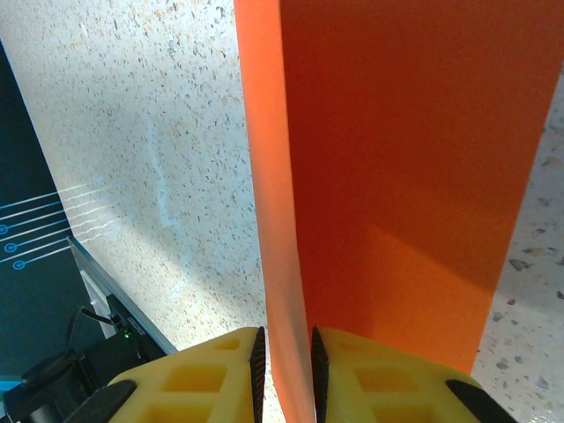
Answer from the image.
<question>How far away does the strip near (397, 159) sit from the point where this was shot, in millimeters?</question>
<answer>Depth: 89 mm.</answer>
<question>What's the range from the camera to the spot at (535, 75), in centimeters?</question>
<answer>Its depth is about 7.2 cm.</answer>
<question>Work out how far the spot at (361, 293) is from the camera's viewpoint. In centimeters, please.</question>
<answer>The camera is 10.8 cm from the spot at (361, 293).</answer>
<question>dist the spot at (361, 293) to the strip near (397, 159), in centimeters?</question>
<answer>My estimate is 4.4 cm.</answer>
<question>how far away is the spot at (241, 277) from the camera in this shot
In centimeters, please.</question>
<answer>About 20.1 cm.</answer>
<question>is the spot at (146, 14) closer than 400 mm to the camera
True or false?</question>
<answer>true</answer>
